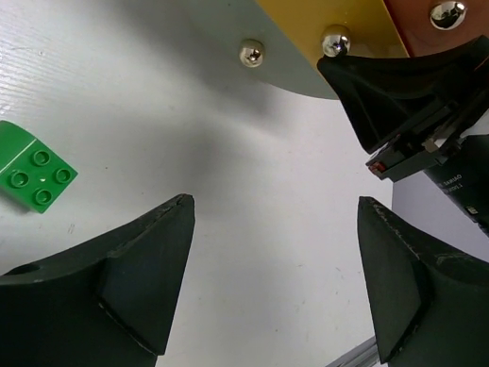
After mirroring the image horizontally, which of the two has the larger x coordinate, the shiny knob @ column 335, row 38 or the green Lego brick @ column 28, row 172?
The green Lego brick
If a divider were set up midway between the shiny knob and the green Lego brick @ column 28, row 172, which compartment would the shiny knob end up in, from the camera's view: left or right?
Right
